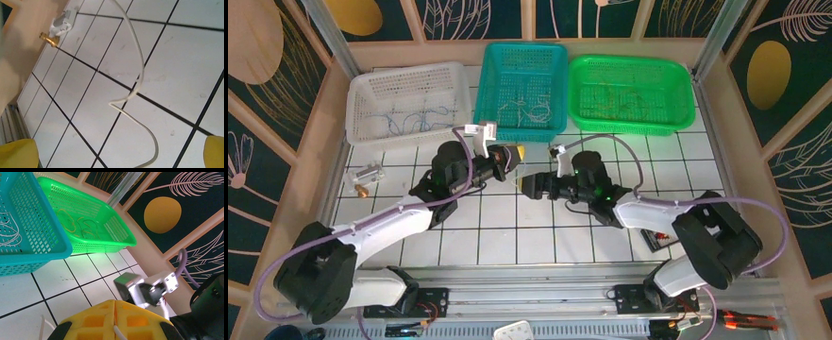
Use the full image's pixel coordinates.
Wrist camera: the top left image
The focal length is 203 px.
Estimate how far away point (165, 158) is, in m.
0.200
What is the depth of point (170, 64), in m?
0.238
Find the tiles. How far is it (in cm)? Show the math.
Position in the image: (191, 67)
Edge pixels: (164, 105), (203, 30)
Span in the image = sqrt((203 - 164)^2 + (105 - 30)^2) = 85 px
Real span ≈ 9.4 cm
Depth = focal length * real span / span in the image = 203 * 9.4 / 85 = 22.4 cm
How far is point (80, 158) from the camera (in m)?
0.294
